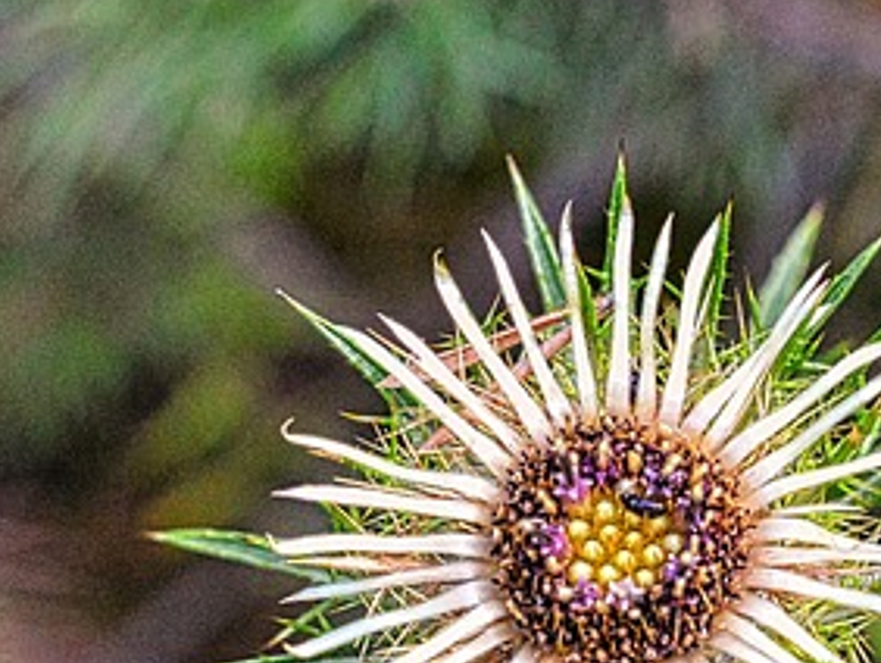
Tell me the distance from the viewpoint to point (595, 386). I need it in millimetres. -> 141
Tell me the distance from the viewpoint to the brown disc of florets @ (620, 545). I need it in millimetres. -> 138
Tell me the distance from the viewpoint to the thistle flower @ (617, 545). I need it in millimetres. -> 138
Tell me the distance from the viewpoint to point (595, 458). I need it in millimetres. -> 141
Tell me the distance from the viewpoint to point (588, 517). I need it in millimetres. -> 138
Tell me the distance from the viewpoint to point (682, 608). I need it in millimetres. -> 140
